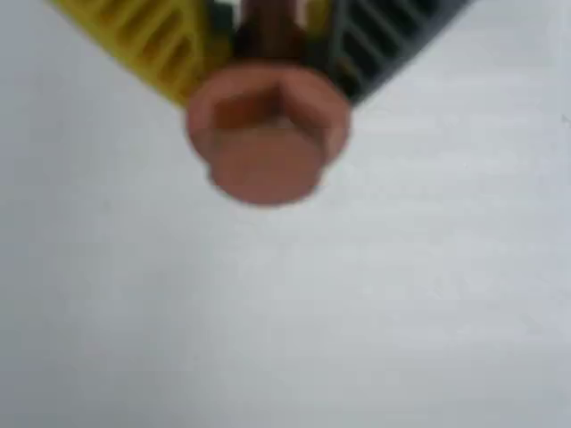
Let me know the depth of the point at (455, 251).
Approx. 253 mm
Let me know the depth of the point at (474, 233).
Approx. 252 mm
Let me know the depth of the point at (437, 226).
Approx. 257 mm
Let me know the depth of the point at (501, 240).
Approx. 248 mm
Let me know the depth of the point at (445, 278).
Approx. 252 mm
